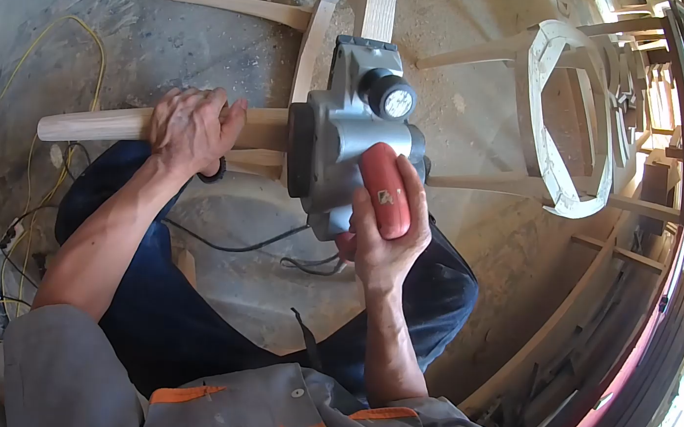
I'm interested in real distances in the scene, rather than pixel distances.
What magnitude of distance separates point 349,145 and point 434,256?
1.220ft

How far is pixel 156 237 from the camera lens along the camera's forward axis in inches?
13.19

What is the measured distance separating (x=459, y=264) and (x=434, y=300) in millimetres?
99

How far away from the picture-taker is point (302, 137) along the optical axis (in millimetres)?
335

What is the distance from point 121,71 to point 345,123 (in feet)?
2.47

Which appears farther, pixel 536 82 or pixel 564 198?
pixel 564 198

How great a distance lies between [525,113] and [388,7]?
13.99 inches

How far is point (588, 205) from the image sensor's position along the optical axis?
0.63m

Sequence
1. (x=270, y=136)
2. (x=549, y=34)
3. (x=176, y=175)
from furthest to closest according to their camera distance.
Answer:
(x=549, y=34)
(x=270, y=136)
(x=176, y=175)

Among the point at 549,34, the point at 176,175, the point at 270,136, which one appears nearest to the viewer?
the point at 176,175

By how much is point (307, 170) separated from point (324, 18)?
52.6 cm

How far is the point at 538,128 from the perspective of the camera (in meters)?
0.51

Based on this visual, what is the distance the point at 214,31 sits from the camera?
0.67m

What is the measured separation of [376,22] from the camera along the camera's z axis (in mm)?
337

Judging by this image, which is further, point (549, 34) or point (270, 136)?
point (549, 34)

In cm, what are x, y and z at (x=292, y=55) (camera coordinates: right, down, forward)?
(-13.7, -44.5, 76.2)

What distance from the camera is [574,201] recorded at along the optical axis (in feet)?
1.98

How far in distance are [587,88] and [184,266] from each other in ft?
4.93

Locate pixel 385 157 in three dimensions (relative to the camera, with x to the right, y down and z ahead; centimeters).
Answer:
(4.4, -5.7, 29.9)

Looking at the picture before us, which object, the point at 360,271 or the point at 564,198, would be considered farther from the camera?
the point at 564,198

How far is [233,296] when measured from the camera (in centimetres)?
84.2

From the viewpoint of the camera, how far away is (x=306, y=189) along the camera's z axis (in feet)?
1.18

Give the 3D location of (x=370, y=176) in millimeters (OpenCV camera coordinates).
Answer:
(28, -37, 299)
